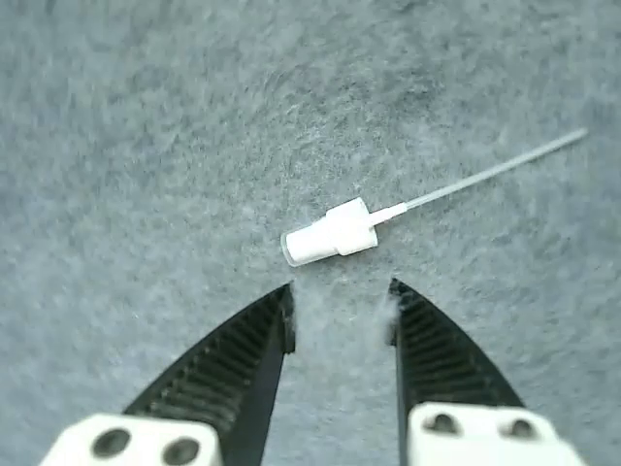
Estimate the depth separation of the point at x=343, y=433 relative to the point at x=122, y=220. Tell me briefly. Depth-wise, the point at x=343, y=433 exceeds the point at x=122, y=220 by 3.7 centimeters.
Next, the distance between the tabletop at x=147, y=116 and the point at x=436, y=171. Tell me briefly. distance from the tabletop at x=147, y=116 to the point at x=436, y=171 is roughly 13.2 centimeters
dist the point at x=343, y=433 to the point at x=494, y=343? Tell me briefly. Measured point to point, the point at x=343, y=433 and the point at x=494, y=343 are 9.9 centimeters apart.
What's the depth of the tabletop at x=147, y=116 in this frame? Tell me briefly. From the viewpoint of this photo, the tabletop at x=147, y=116 is 19.7 centimeters away.
